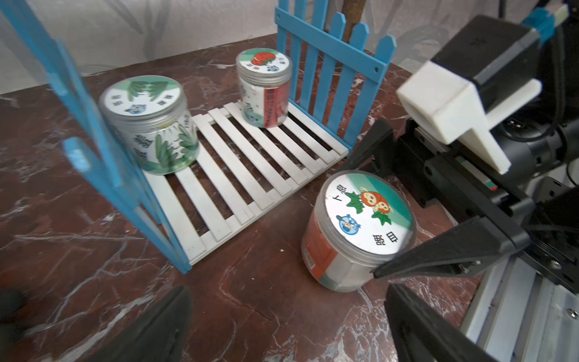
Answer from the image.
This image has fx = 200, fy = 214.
<question>I'm about to grab the smaller tomato jar at (264, 67). How wide is it? Measure in meters. Roughly is fine. Format: JSON</question>
<answer>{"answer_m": 0.08}</answer>
<question>Looking at this photo, what's the depth of the smaller tomato jar at (264, 67)? Measure in meters. Roughly is fine. Format: JSON</question>
<answer>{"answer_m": 0.29}</answer>
